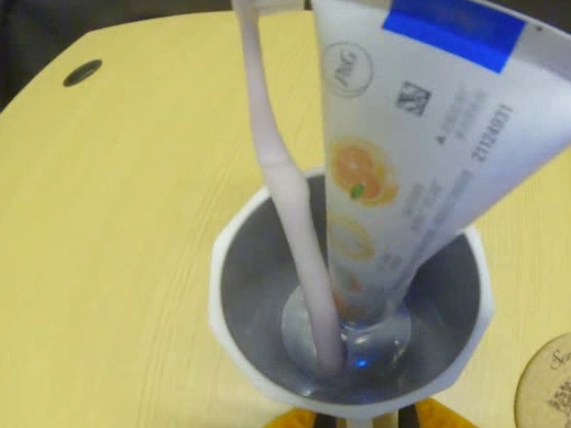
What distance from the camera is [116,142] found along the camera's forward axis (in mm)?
301

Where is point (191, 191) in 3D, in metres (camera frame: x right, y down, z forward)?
(-0.070, -0.020, 0.256)

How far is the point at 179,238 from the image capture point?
23.8cm

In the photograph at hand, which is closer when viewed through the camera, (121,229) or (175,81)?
(121,229)

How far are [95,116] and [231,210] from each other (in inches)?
9.13

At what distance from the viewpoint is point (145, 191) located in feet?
0.866

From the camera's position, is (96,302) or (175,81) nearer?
(96,302)

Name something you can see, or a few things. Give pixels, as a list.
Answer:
- white toothpaste tube (434, 127)
- cup (250, 291)
- pale pink toothbrush (279, 158)

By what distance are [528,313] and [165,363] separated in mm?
237

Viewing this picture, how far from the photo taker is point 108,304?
222mm

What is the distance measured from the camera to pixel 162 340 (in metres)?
0.204

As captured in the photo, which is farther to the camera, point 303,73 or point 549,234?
point 303,73

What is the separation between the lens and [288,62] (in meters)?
0.323

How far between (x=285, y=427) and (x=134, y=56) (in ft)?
1.549

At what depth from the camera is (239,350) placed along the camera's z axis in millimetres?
96

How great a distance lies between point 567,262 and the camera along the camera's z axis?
7.34 inches

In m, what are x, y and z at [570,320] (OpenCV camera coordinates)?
(0.186, 0.077, 0.166)

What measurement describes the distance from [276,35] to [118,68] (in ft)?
0.670
